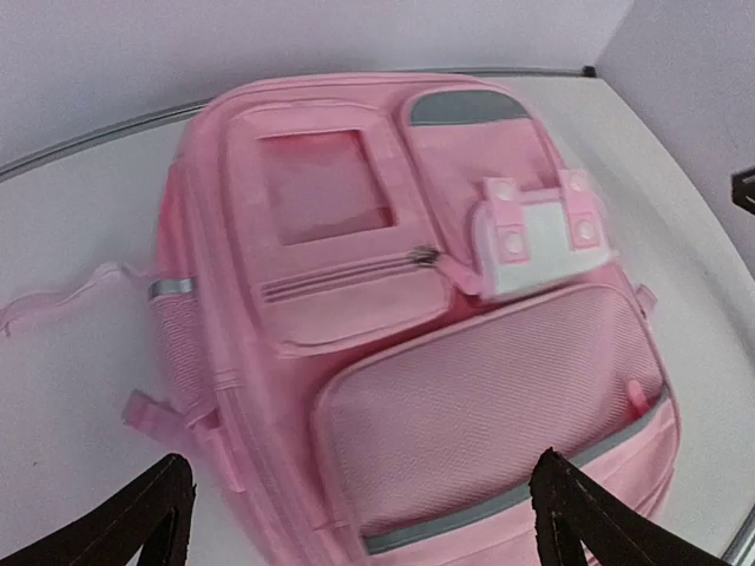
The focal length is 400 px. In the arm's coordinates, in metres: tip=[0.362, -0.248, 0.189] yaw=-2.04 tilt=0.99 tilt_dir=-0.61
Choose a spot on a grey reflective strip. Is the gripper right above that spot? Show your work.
Grey reflective strip: pixel (415, 533)
Where the gripper would land: (328, 482)
Error right in the image ≈ 0.039 m
Error up in the image ≈ -0.025 m
Image right, in the arm's axes = (cos(yaw), sin(yaw)) = (cos(-2.04), sin(-2.04)) = (-0.452, -0.892)
Image up, in the arm's axes = (-sin(yaw), cos(yaw)) = (0.892, -0.452)
Move = error right × image right + error up × image up = 0.039 × (-0.452, -0.892) + (-0.025) × (0.892, -0.452) = (-0.040, -0.023) m
New position = tip + move = (0.362, -0.248) + (-0.040, -0.023) = (0.322, -0.271) m
Length of the move = √((-0.040)² + (-0.023)²) = 0.046 m
Lined up (within 0.02 m)? 0.046 ≥ 0.02, so no
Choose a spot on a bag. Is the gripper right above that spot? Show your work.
Bag: pixel (399, 311)
Where the gripper would land: (328, 482)
Error right in the image ≈ 0.033 m
Error up in the image ≈ 0.087 m
Image right, in the arm's axes = (cos(yaw), sin(yaw)) = (cos(-2.04), sin(-2.04)) = (-0.452, -0.892)
Image up, in the arm's axes = (-sin(yaw), cos(yaw)) = (0.892, -0.452)
Move = error right × image right + error up × image up = 0.033 × (-0.452, -0.892) + 0.087 × (0.892, -0.452) = (0.063, -0.069) m
New position = tip + move = (0.362, -0.248) + (0.063, -0.069) = (0.425, -0.317) m
Length of the move = √(0.063² + (-0.069)²) = 0.093 m
Lined up (within 0.02 m)? 0.093 ≥ 0.02, so no
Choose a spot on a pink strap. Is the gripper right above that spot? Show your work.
Pink strap: pixel (35, 303)
Where the gripper would land: (328, 482)
Error right in the image ≈ -0.258 m
Error up in the image ≈ 0.113 m
Image right, in the arm's axes = (cos(yaw), sin(yaw)) = (cos(-2.04), sin(-2.04)) = (-0.452, -0.892)
Image up, in the arm's axes = (-sin(yaw), cos(yaw)) = (0.892, -0.452)
Move = error right × image right + error up × image up = -0.258 × (-0.452, -0.892) + 0.113 × (0.892, -0.452) = (0.217, 0.179) m
New position = tip + move = (0.362, -0.248) + (0.217, 0.179) = (0.579, -0.069) m
Length of the move = √(0.217² + 0.179²) = 0.281 m
Lined up (within 0.02 m)? 0.281 ≥ 0.02, so no
